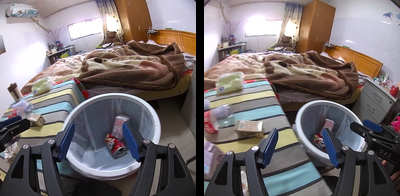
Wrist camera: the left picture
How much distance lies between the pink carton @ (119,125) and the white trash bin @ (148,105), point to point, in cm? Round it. I get 10 cm.
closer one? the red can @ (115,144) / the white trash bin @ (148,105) The white trash bin is closest.
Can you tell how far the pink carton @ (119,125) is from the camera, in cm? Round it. 27 cm.
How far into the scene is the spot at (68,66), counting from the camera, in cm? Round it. I'd estimate 102 cm.
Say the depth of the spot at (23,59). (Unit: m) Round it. Maybe 1.26 m.
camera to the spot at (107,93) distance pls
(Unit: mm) That's 296 mm.
